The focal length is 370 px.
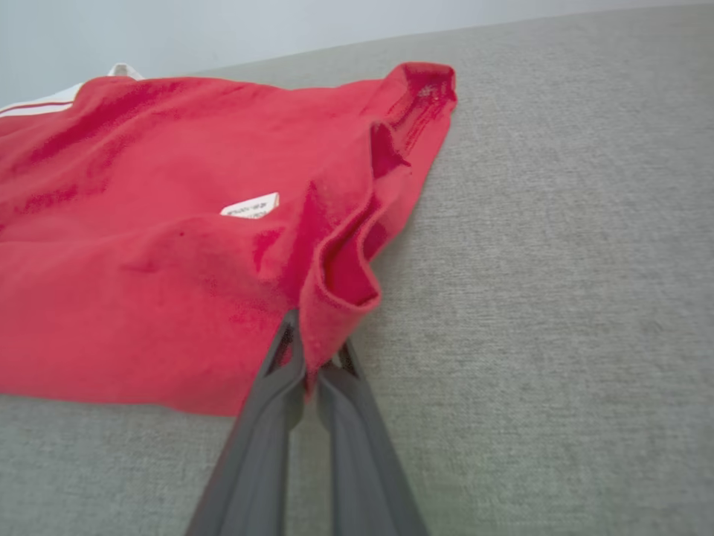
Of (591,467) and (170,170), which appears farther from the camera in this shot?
(170,170)

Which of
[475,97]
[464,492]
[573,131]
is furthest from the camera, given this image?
[475,97]

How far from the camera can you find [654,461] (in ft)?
0.341

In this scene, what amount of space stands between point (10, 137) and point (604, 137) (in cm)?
34.2

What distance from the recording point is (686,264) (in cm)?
13.9

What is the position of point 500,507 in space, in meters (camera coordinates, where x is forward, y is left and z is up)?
(0.098, -0.037, -0.062)

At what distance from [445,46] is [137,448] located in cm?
30.5

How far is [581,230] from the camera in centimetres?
15.0

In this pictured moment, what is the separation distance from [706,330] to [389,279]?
102 millimetres

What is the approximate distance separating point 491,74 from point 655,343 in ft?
0.596

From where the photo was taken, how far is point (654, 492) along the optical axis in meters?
0.100

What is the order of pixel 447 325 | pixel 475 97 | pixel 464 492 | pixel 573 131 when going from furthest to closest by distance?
pixel 475 97
pixel 573 131
pixel 447 325
pixel 464 492

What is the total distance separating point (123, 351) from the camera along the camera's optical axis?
11.6 cm

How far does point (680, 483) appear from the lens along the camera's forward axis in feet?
0.329

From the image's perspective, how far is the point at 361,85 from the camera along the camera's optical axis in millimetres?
208

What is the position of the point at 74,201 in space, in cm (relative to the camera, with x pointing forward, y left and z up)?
(17.9, 15.2, 3.6)

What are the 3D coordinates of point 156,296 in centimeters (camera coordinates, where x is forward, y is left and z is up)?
(11.9, 6.9, -1.0)

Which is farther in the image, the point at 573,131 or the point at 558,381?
the point at 573,131

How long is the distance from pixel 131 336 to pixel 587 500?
143 millimetres

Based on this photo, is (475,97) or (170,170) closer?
(170,170)

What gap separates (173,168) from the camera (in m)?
0.182

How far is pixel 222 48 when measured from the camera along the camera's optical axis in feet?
1.782

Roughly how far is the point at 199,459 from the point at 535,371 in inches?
4.23
